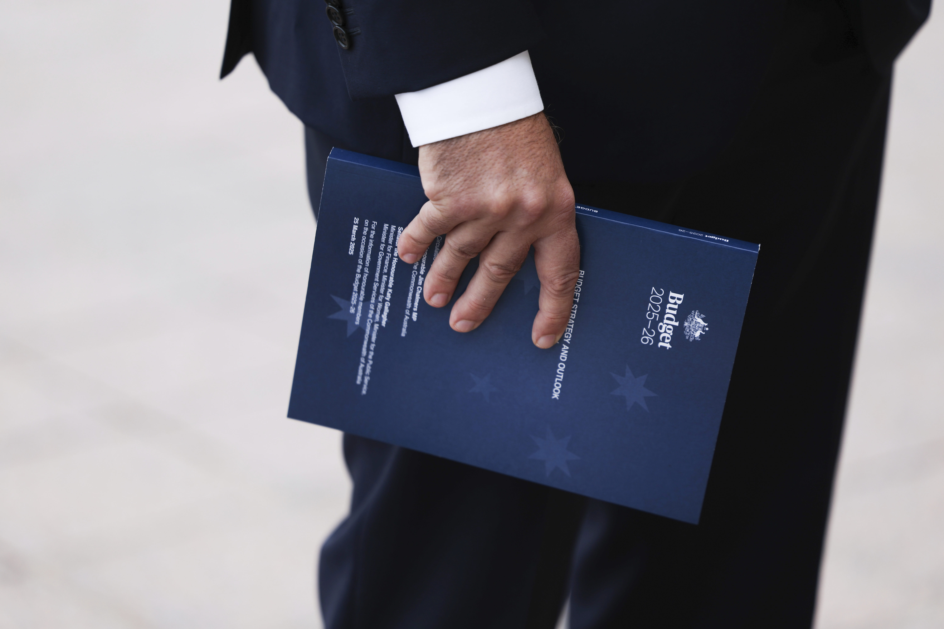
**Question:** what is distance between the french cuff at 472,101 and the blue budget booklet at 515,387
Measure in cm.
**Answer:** 18.0

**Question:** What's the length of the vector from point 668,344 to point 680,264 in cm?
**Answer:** 4.9

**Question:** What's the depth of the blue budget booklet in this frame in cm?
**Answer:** 77.7

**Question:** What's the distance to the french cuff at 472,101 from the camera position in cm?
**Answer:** 69.3

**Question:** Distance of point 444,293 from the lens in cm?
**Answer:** 74.5

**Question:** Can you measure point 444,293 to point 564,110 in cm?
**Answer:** 12.8

